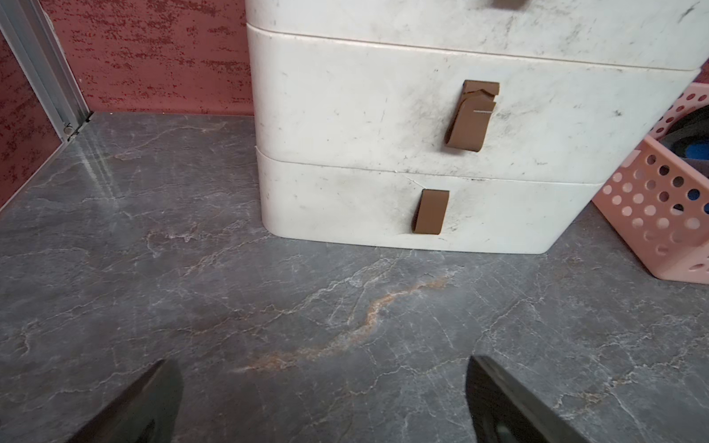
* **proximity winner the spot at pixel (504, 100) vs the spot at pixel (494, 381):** spot at pixel (494, 381)
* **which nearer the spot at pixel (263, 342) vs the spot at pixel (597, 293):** spot at pixel (263, 342)
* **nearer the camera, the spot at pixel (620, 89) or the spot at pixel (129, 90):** spot at pixel (620, 89)
